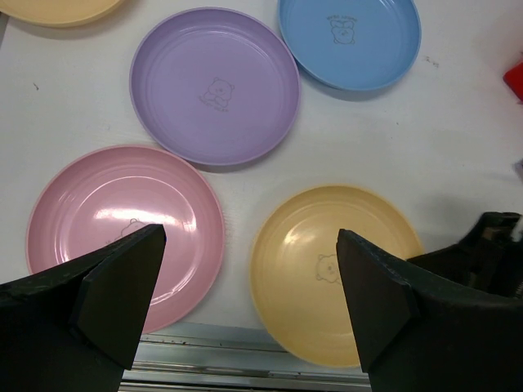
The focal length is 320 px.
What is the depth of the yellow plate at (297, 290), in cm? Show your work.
Actual size: about 20.1 cm
Edges: (282, 344), (369, 192)
Apparent size = sqrt((369 - 282)^2 + (344 - 192)^2) = 175 px
Distance = focal length * actual size / apparent size = 320 * 20.1 / 175 = 36.8 cm
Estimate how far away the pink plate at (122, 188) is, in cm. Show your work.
Actual size: about 19.6 cm
Edges: (48, 185), (216, 274)
Apparent size = sqrt((216 - 48)^2 + (274 - 185)^2) = 190 px
Distance = focal length * actual size / apparent size = 320 * 19.6 / 190 = 33.0 cm
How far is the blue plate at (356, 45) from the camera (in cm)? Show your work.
Actual size: about 18.2 cm
Edges: (288, 45), (419, 45)
Apparent size = 419 - 288 = 131 px
Distance = focal length * actual size / apparent size = 320 * 18.2 / 131 = 44.5 cm
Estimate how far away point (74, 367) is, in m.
0.081
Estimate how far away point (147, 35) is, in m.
0.370
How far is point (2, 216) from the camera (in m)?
0.337
